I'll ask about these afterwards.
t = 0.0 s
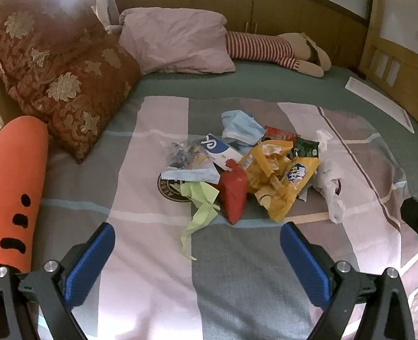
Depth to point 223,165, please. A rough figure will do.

37 centimetres

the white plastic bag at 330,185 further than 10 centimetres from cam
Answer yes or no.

Yes

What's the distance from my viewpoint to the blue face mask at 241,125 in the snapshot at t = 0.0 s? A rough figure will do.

36 centimetres

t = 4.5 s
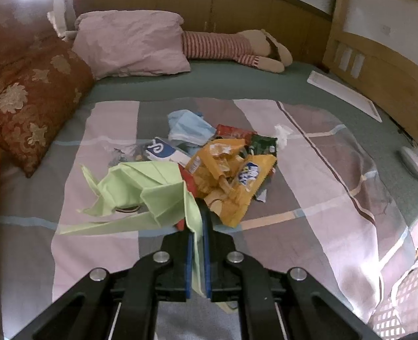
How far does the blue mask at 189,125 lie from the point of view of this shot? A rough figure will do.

34 centimetres

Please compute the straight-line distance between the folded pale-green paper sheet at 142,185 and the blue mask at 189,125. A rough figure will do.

24 centimetres

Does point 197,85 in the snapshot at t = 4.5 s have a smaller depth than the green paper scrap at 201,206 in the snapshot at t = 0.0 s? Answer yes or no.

No

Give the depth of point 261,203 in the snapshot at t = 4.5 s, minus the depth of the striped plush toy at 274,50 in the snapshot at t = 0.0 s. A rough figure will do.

-55 centimetres

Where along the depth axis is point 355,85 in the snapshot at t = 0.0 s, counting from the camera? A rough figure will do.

94 centimetres

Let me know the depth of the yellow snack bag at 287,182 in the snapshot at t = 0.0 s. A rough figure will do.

27 centimetres

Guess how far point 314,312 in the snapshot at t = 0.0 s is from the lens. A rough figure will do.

20 centimetres

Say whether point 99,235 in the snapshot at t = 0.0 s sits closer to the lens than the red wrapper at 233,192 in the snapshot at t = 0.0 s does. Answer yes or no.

Yes

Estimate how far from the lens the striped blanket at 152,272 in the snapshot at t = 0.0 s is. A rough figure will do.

24 centimetres

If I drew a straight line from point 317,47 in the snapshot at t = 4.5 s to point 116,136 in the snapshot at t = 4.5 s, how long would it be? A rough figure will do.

173 centimetres

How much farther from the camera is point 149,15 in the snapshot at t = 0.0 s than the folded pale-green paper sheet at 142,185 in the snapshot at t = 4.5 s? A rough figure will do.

57 centimetres

